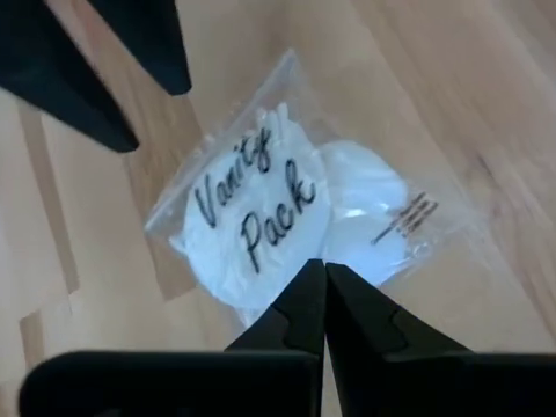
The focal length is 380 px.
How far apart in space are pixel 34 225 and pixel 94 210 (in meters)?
0.042

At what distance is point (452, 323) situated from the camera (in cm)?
12.6

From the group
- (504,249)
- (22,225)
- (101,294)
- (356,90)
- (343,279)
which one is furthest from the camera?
(22,225)

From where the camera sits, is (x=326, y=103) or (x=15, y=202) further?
(x=15, y=202)

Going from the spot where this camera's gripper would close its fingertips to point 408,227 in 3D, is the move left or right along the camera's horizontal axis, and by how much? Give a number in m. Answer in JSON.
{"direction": "right", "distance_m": 0.034}

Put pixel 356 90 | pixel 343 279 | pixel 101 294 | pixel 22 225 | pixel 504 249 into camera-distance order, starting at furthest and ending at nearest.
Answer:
pixel 22 225 > pixel 101 294 > pixel 356 90 > pixel 504 249 > pixel 343 279

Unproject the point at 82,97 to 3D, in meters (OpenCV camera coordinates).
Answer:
(-0.056, -0.032, 0.109)

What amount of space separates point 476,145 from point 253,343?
0.114m

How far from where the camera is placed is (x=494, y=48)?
0.449ft

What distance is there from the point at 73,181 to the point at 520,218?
207 mm

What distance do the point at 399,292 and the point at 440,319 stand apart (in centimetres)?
1.6

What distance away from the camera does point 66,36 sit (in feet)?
0.331

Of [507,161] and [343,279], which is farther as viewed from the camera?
[507,161]

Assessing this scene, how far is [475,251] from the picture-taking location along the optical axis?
5.02 inches

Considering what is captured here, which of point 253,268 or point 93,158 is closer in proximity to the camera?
point 253,268

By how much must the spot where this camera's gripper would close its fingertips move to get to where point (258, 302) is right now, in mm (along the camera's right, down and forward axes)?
(-20, 12, 15)

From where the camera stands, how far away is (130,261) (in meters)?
0.180

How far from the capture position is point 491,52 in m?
0.137

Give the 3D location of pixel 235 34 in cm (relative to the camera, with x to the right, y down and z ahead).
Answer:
(-2.0, -8.3, 18.0)

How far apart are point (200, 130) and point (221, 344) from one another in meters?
0.097

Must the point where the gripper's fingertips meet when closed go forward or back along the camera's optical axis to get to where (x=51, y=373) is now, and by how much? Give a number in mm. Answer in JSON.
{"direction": "back", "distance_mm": 73}

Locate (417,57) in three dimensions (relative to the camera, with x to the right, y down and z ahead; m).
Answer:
(0.055, -0.060, 0.147)

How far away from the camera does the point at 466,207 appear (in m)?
0.131

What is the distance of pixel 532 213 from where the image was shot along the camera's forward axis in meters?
0.123

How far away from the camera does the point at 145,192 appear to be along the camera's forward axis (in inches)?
7.21

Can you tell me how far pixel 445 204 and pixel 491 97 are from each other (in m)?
0.043

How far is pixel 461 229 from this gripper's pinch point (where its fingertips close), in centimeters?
5.7
